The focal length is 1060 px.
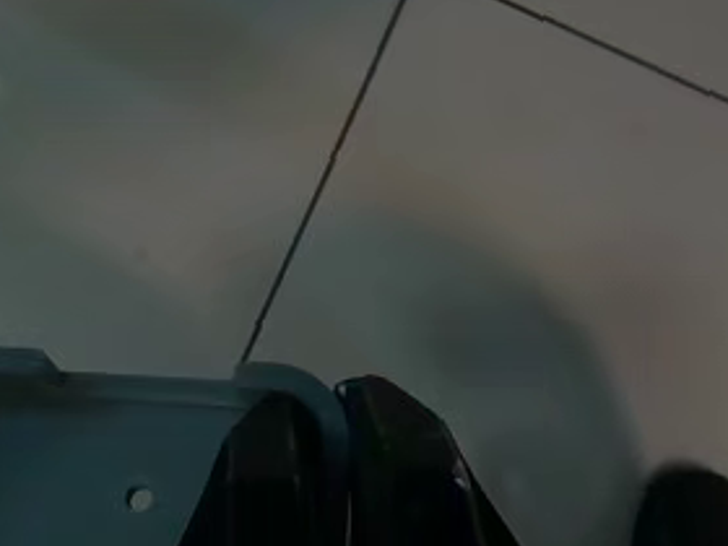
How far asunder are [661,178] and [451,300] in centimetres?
16.1

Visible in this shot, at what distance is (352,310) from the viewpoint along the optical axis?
2.229 feet

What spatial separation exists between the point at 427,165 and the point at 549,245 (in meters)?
0.094

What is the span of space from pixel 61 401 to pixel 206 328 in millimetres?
543

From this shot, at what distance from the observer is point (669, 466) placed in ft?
2.311

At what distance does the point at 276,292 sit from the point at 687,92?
30.1cm

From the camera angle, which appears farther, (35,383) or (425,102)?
(425,102)

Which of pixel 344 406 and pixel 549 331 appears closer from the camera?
pixel 344 406

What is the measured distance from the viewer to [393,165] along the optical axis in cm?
69.2

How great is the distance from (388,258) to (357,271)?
0.022 metres

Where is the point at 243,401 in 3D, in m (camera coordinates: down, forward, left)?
(0.015, 0.121, 0.014)

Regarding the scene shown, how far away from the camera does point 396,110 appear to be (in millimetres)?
696

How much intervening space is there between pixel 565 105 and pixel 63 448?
2.058 feet

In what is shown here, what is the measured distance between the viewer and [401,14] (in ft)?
2.302

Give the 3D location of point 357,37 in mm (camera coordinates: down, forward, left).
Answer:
(-154, 696, 4)

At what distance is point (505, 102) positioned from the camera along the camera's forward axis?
0.708 m

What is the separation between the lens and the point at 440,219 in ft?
2.273

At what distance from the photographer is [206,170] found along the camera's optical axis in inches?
26.53

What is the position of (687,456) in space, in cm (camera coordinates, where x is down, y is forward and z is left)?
(11.6, 70.8, -20.5)

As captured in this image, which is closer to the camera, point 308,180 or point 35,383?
point 35,383

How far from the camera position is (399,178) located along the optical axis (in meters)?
0.692
